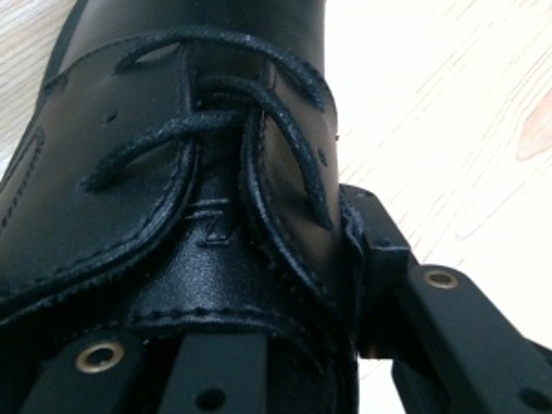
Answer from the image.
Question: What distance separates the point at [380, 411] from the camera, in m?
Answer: ~0.166 m

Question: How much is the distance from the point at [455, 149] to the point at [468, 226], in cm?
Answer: ~3.9 cm

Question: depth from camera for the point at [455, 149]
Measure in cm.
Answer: ~19.9 cm

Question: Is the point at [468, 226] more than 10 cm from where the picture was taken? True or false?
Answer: True

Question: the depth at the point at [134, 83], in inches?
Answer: ~3.3 in

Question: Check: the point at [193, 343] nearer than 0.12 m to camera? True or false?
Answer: True

